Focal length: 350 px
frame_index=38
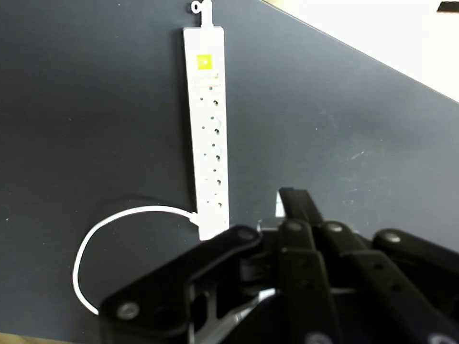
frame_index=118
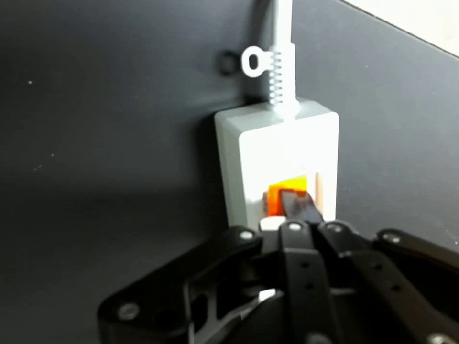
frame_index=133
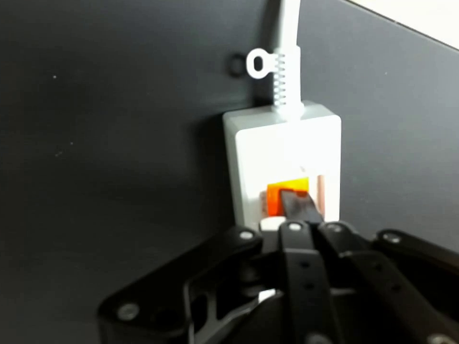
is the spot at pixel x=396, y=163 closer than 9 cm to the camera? no
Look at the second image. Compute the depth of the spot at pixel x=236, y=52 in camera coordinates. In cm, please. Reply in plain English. The spot at pixel x=236, y=52 appears at a camera distance of 17.1 cm.
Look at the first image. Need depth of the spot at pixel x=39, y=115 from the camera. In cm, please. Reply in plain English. Along the camera's viewing axis, the spot at pixel x=39, y=115 is 48.5 cm out.
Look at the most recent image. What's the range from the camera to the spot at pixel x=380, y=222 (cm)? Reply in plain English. In camera coordinates, the spot at pixel x=380, y=222 has a depth of 23.3 cm.
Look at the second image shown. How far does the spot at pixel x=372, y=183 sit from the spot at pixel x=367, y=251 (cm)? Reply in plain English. In the real scene, the spot at pixel x=367, y=251 and the spot at pixel x=372, y=183 are separated by 14.4 cm, point to point.
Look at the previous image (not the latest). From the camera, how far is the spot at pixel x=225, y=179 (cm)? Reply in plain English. The depth of the spot at pixel x=225, y=179 is 18.8 cm.
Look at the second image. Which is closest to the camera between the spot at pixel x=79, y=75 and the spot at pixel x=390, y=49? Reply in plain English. For the spot at pixel x=79, y=75 versus the spot at pixel x=390, y=49, closer to the camera is the spot at pixel x=79, y=75.
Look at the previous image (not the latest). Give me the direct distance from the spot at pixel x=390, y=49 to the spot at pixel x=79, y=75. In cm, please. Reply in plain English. A string stretched from the spot at pixel x=390, y=49 to the spot at pixel x=79, y=75 would measure 16.6 cm.
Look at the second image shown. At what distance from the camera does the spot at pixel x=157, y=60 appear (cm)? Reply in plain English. As far as I can tell, the spot at pixel x=157, y=60 is 16.1 cm from the camera.
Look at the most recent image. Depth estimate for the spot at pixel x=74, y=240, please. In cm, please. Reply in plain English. The picture puts the spot at pixel x=74, y=240 at a depth of 20.1 cm.
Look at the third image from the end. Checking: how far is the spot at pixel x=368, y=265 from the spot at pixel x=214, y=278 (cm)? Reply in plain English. As the crow flies, the spot at pixel x=368, y=265 to the spot at pixel x=214, y=278 is 4.4 cm.
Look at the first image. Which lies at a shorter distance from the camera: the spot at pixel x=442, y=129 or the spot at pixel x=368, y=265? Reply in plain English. Comparing the spot at pixel x=442, y=129 with the spot at pixel x=368, y=265, the nearer to the camera is the spot at pixel x=368, y=265.
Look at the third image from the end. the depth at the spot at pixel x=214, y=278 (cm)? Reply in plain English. Relative to the camera, the spot at pixel x=214, y=278 sits at a depth of 10.3 cm.
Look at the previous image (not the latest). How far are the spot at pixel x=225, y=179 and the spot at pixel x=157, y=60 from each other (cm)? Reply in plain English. The spot at pixel x=225, y=179 and the spot at pixel x=157, y=60 are 6.9 cm apart.
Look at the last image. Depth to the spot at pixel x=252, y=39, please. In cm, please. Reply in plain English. The spot at pixel x=252, y=39 appears at a camera distance of 17.4 cm.
